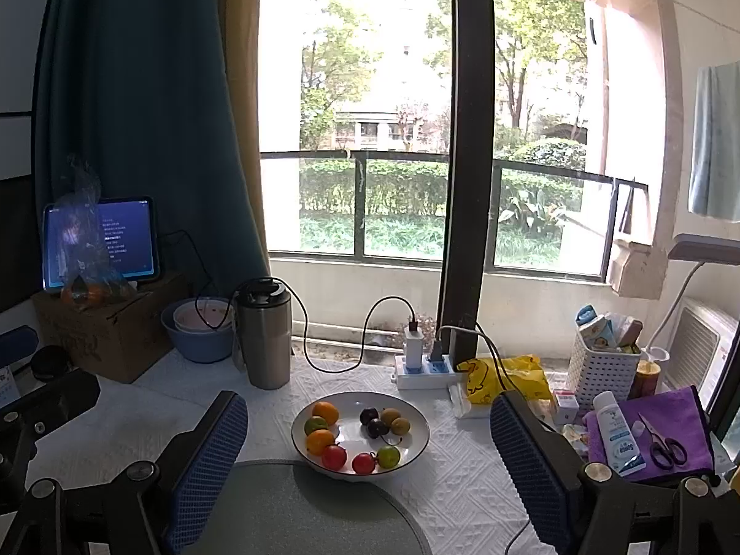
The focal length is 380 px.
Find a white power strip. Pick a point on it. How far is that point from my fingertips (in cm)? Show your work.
Where the fingertips would meet: at (371, 395), depth ≈ 12.9 cm
White power strip: at (429, 379), depth ≈ 60.1 cm
Ahead = object depth - fingertip depth = 60.1 - 12.9 = 47.2 cm
Right of the fingertips ≈ 9.9 cm
Down from the fingertips ≈ 10.6 cm
Total distance = √(ahead² + right² + down²) = √(47.2² + 9.9² + 10.6²) = 49.4 cm
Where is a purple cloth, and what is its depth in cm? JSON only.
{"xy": [672, 412], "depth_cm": 40.3}
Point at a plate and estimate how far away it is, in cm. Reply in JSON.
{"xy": [348, 428], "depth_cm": 49.8}
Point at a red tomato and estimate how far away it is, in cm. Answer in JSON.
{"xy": [334, 457], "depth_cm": 41.2}
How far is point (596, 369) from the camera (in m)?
0.474
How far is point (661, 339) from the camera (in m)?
1.718
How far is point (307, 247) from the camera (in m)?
2.222
